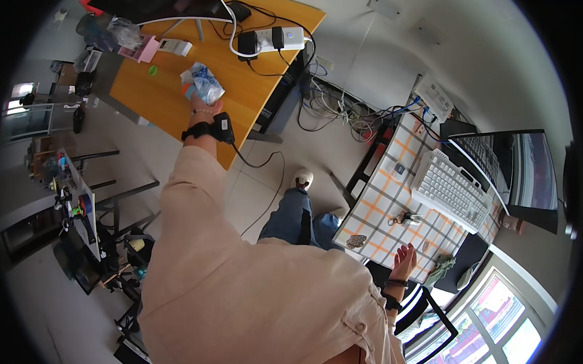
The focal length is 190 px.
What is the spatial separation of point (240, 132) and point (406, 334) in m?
2.129

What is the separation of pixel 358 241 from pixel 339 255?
0.270 m

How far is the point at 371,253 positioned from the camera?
528 mm

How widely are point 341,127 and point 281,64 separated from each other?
2.383 feet

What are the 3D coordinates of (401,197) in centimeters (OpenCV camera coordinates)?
(32.1, 4.1, 49.0)

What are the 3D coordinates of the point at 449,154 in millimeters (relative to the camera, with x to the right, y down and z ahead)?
(468, -88, 419)

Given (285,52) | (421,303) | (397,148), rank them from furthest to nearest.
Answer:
(421,303), (397,148), (285,52)

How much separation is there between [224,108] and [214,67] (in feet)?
0.477

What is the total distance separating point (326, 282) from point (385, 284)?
1.019 feet

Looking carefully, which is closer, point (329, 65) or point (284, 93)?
point (284, 93)

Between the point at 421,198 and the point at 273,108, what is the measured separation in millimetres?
587

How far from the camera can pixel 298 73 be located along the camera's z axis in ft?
2.004

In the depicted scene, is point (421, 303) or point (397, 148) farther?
point (421, 303)

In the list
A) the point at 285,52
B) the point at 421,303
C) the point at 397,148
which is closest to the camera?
the point at 285,52

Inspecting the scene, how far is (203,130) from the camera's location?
13.44 inches

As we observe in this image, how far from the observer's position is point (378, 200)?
502 mm

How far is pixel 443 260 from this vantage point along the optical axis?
475mm

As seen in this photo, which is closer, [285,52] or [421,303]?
[285,52]

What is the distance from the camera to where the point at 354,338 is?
15.5 cm

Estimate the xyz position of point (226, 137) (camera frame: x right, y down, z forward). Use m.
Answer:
(-0.130, -0.091, 0.366)

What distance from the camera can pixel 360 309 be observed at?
0.654 feet

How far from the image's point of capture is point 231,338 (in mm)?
117

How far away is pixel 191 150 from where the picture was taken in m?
0.323
